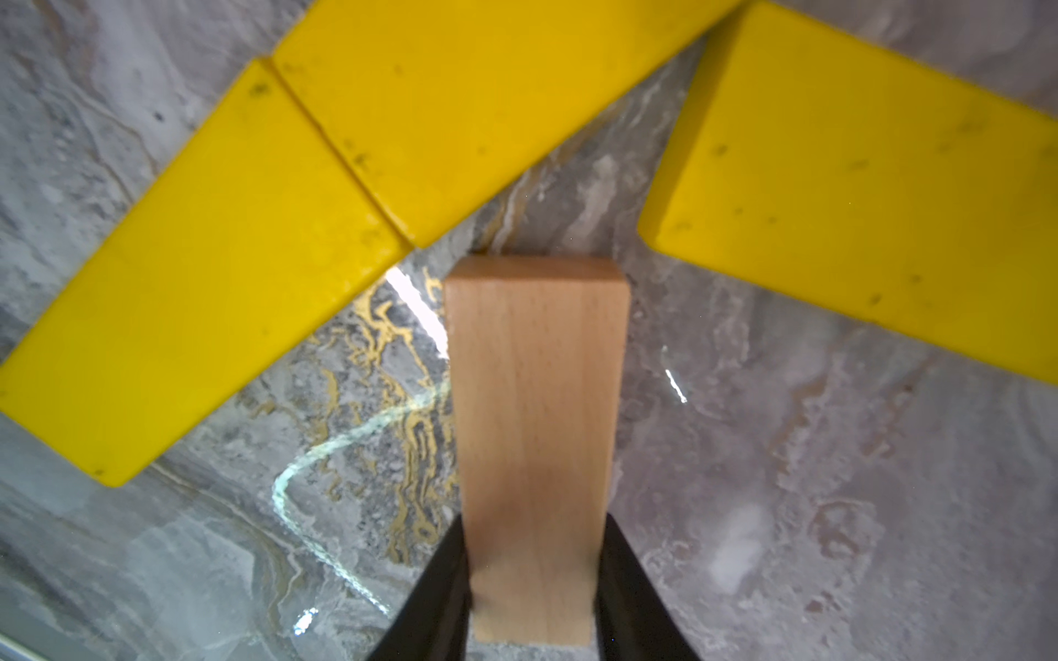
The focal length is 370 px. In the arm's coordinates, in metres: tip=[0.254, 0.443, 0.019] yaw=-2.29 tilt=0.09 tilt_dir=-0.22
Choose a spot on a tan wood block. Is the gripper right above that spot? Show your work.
Tan wood block: at (534, 429)
Going straight down, the gripper lands at: (531, 535)
Error right in the picture ≈ 0.001 m
Error up in the picture ≈ 0.041 m
Picture right, in the arm's axes = (cos(yaw), sin(yaw)) = (cos(-2.29), sin(-2.29)) = (-0.659, -0.752)
Picture up, in the arm's axes = (-sin(yaw), cos(yaw)) = (0.752, -0.659)
Move = error right * picture right + error up * picture up = 0.001 * (-0.659, -0.752) + 0.041 * (0.752, -0.659) = (0.030, -0.028) m
Target = tip + move = (0.254, 0.443) + (0.030, -0.028) = (0.284, 0.415) m
Length of the move = sqrt(0.030^2 + (-0.028)^2) = 0.041 m
Lined up (within 0.02 m)? 0.041 >= 0.02, so no
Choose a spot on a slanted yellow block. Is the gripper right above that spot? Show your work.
Slanted yellow block: at (858, 188)
Going straight down, the gripper lands at: (531, 535)
Error right in the picture ≈ 0.044 m
Error up in the picture ≈ 0.080 m
Picture right, in the arm's axes = (cos(yaw), sin(yaw)) = (cos(-2.29), sin(-2.29)) = (-0.659, -0.752)
Picture up, in the arm's axes = (-sin(yaw), cos(yaw)) = (0.752, -0.659)
Move = error right * picture right + error up * picture up = 0.044 * (-0.659, -0.752) + 0.080 * (0.752, -0.659) = (0.031, -0.086) m
Target = tip + move = (0.254, 0.443) + (0.031, -0.086) = (0.285, 0.357) m
Length of the move = sqrt(0.031^2 + (-0.086)^2) = 0.091 m
Lined up (within 0.02 m)? 0.091 >= 0.02, so no
